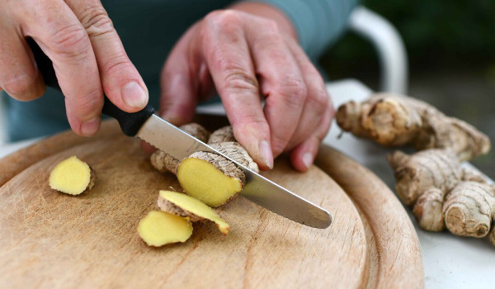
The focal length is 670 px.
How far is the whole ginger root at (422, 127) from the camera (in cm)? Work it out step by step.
Edge pixels: (336, 110), (488, 138)
Real span ≈ 9.8 cm
Apparent span = sqrt((488 - 336)^2 + (138 - 110)^2) = 155 px
Depth = focal length * real span / apparent span = 670 * 9.8 / 155 = 42.4 cm
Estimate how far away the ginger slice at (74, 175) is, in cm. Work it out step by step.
Edge pixels: (48, 176), (95, 175)
Real span ≈ 2.5 cm
Apparent span = sqrt((95 - 48)^2 + (176 - 175)^2) = 47 px
Depth = focal length * real span / apparent span = 670 * 2.5 / 47 = 35.6 cm
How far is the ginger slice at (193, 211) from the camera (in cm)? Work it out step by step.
Edge pixels: (158, 198), (229, 225)
Real span ≈ 3.6 cm
Apparent span = sqrt((229 - 158)^2 + (225 - 198)^2) = 76 px
Depth = focal length * real span / apparent span = 670 * 3.6 / 76 = 31.7 cm
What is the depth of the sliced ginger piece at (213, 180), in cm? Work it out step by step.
Edge pixels: (179, 163), (234, 197)
Real span ≈ 3.2 cm
Apparent span = sqrt((234 - 179)^2 + (197 - 163)^2) = 65 px
Depth = focal length * real span / apparent span = 670 * 3.2 / 65 = 33.0 cm
